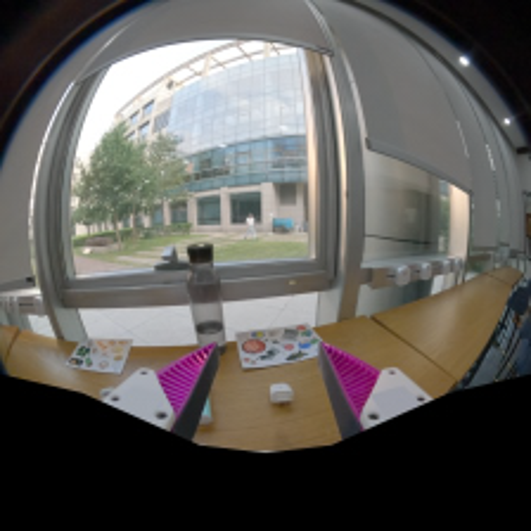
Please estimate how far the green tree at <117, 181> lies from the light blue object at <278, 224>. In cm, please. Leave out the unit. 50.6
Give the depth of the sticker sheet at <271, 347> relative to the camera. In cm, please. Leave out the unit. 47.4
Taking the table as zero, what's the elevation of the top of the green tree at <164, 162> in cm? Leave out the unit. 54.9
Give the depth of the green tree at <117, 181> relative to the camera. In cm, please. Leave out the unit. 44.7
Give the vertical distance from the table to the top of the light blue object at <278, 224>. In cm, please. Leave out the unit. 28.8
